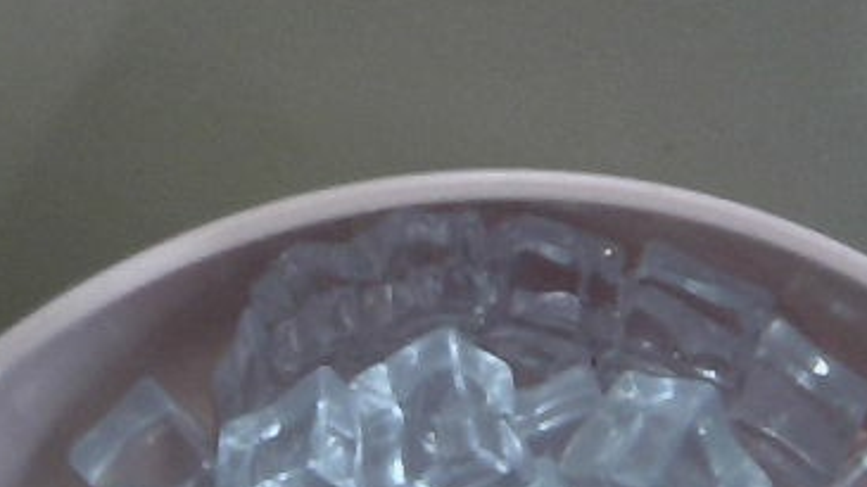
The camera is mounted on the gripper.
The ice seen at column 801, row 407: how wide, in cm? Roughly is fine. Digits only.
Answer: 2
